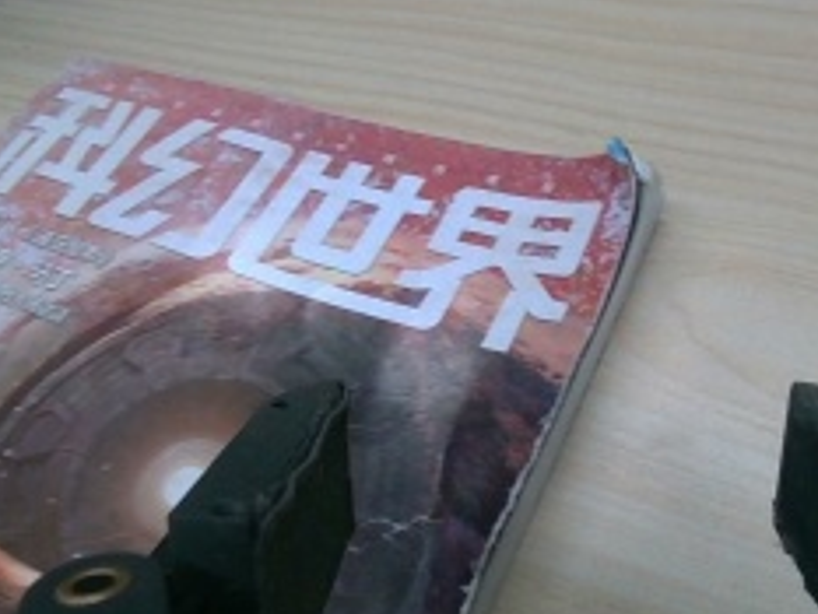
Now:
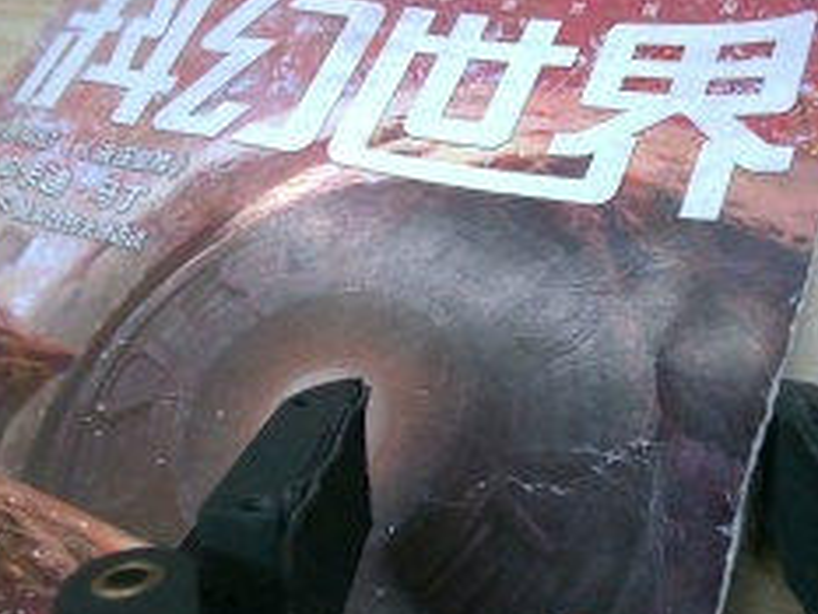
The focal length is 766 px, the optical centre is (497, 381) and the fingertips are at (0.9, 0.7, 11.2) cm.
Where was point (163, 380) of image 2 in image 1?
[64, 435]
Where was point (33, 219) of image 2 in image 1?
out of view
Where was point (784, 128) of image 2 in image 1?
[565, 288]
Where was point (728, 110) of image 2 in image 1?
[530, 268]
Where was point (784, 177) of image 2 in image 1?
[558, 326]
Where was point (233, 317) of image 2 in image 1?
[130, 389]
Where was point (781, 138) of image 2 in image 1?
[561, 296]
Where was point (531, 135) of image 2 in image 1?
[386, 267]
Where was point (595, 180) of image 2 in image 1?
[426, 310]
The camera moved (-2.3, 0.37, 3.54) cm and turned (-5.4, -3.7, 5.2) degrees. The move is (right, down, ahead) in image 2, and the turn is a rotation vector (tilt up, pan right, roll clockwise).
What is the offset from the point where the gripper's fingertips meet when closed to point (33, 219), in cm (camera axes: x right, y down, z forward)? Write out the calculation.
In image 1: out of view, so can't triangulate
Depth ≈ 15.8 cm
Right of the camera = (x - centre x) · depth / focal length = (33 - 497) · 15.8 / 766 = -9.6 cm
Down from the camera = (y - centre y) · depth / focal length = (219 - 381) · 15.8 / 766 = -3.3 cm
Offset = (right, down, depth) - fingertips = (-9.6, -3.3, 15.8) - (0.9, 0.7, 11.2) = (-10.5, -4.0, 4.6) cm
Is that point where the fingertips would close? no
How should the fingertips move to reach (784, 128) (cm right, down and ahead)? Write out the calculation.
In image 1: (565, 288)
Lens distortion: small
Corrected for the turn = (565, 288) rotated by (5.4, 3.7, -5.2) degrees = (604, 204)
Disparity in x = 604 - 784 = -180 px
Pixels from centre = 604 - 497 = 107 px
Depth = (focal length · move right - pixels from centre · move ahead) / disparity = (766 · (-2.3) - 107 · 3.54) / (-180) = (-1761.8 - 378.78) / (-180) = -2140.58 / (-180) = 11.9 cm
Right of the camera = (x - centre x) · depth / focal length = (784 - 497) · 11.9 / 766 = 4.5 cm
Down from the camera = (y - centre y) · depth / focal length = (128 - 381) · 11.9 / 766 = -3.9 cm
Offset = (right, down, depth) - fingertips = (4.5, -3.9, 11.9) - (0.9, 0.7, 11.2) = (3.6, -4.6, 0.7) cm
Is that point where the fingertips would close? no
